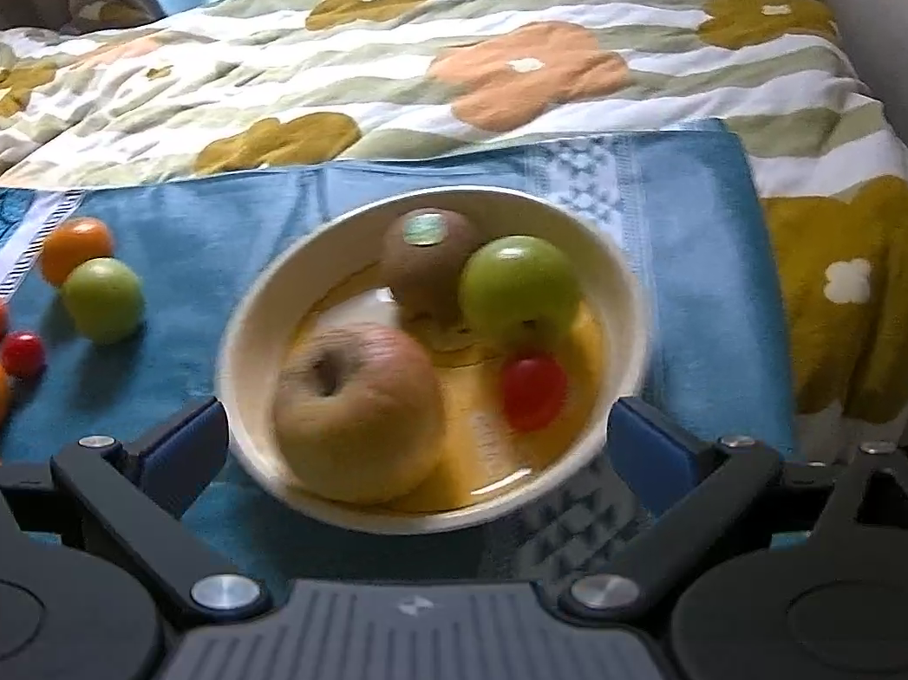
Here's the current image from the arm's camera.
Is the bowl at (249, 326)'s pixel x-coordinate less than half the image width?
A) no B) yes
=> B
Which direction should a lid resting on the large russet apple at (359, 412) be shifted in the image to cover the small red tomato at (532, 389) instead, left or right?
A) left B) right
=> B
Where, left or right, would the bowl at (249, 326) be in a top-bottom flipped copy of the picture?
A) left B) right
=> A
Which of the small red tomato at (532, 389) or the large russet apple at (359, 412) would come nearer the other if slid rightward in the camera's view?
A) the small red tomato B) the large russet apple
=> B
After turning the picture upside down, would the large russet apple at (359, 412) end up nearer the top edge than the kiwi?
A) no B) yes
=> B
